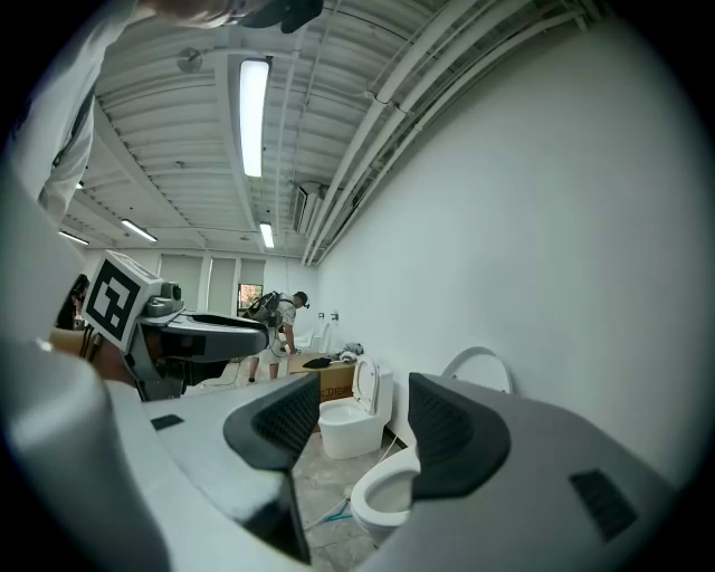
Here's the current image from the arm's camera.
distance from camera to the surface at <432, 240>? 1.0 metres
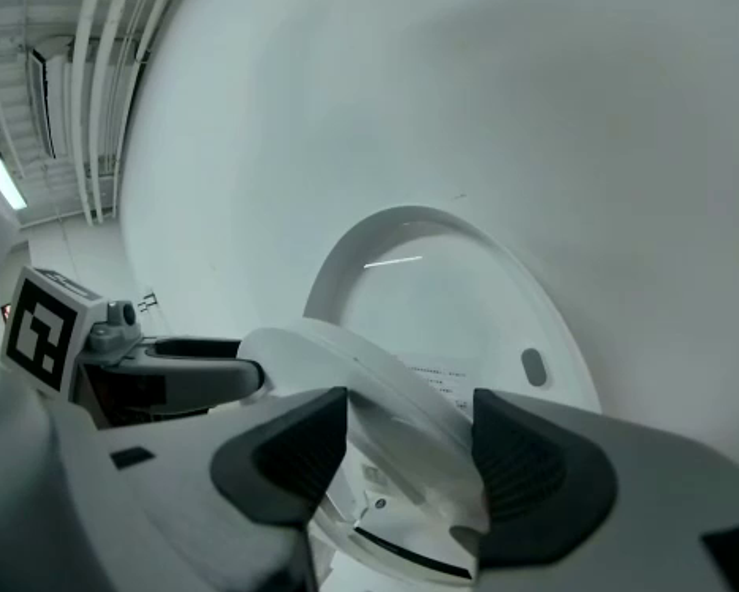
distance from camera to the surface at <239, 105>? 0.4 metres
